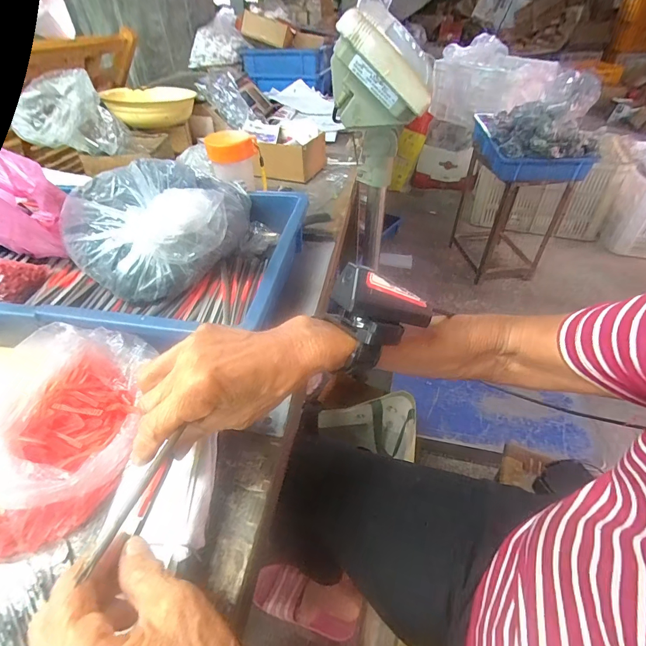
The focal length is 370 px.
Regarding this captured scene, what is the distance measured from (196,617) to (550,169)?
53.89 inches

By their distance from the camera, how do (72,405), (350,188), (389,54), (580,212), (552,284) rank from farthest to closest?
1. (580,212)
2. (552,284)
3. (350,188)
4. (389,54)
5. (72,405)

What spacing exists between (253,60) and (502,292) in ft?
4.154

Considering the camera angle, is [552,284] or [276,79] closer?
[276,79]

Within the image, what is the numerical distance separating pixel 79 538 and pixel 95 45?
1.179m

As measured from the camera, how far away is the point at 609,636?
205 millimetres

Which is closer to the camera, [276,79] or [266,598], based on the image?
[266,598]

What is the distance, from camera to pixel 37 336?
317 mm

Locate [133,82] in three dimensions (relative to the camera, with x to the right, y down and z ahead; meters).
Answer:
(-0.637, -0.810, 1.250)

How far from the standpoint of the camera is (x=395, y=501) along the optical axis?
16.49 inches

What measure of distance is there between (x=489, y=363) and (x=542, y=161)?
105.2cm

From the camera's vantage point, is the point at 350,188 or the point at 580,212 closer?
the point at 350,188

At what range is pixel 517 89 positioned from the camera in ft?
5.391

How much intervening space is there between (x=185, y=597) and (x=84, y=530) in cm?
17.1

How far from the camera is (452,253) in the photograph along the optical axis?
1741 millimetres

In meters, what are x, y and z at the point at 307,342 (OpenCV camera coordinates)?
(-0.011, 0.013, 0.256)

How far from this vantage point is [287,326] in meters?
0.269

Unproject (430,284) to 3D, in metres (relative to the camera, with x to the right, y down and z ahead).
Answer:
(0.452, -0.164, 1.567)

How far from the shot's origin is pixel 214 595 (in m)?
0.255

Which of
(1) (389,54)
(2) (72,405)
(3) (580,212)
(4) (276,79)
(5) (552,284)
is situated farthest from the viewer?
(3) (580,212)

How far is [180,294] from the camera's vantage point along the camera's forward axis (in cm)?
39.1

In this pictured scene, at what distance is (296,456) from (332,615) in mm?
413

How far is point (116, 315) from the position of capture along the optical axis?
1.172ft
